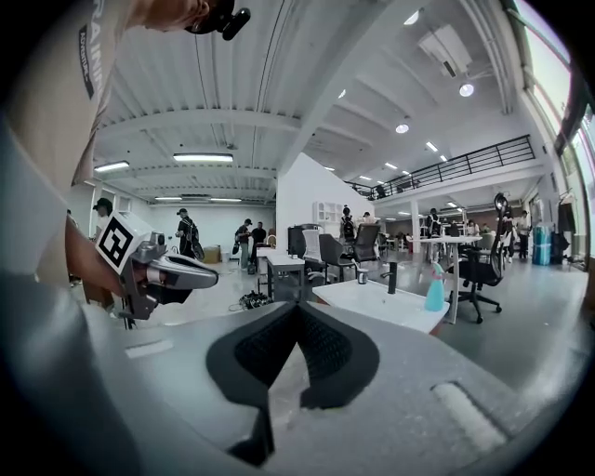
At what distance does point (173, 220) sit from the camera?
4.597m

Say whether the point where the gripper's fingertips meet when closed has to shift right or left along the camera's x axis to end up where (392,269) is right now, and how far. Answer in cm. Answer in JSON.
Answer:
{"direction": "right", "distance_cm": 51.3}

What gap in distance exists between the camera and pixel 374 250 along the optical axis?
219.7cm

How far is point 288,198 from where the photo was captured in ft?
10.762

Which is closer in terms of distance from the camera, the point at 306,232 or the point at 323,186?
the point at 306,232

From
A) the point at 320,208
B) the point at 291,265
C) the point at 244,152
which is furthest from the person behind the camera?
the point at 320,208

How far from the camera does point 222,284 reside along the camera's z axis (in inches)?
117.28

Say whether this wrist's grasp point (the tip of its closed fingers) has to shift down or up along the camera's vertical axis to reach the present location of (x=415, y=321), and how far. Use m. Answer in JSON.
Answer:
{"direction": "down", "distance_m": 0.264}

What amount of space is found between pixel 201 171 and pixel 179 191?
86.16 inches

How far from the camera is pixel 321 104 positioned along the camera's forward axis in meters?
1.267

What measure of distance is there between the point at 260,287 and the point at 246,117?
285.9cm

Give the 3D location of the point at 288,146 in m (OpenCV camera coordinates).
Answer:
(-0.154, -1.581, 2.283)

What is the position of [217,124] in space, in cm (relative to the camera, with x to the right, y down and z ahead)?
(-126.3, -174.9, 171.3)

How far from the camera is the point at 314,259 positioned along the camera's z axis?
85.80 inches

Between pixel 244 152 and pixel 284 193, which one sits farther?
pixel 284 193

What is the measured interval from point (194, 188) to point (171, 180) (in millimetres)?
912

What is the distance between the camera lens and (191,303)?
1920 millimetres

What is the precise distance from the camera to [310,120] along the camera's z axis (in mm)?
1538

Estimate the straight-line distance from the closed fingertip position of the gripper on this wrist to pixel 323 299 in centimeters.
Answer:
69.7

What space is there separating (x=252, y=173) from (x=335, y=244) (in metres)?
2.935

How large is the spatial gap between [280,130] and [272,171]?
5.042 ft

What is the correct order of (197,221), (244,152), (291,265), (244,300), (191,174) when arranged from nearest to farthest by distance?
(291,265) → (244,300) → (244,152) → (191,174) → (197,221)

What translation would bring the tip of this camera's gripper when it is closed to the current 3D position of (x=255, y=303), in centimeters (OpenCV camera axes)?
(-59.6, 93.2, 176.3)

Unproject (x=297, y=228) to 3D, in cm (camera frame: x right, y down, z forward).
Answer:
(-0.6, -14.3, 297.2)

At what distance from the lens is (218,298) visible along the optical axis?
86.87 inches

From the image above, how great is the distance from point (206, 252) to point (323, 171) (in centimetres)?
534.0

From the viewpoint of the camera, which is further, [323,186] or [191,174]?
[323,186]
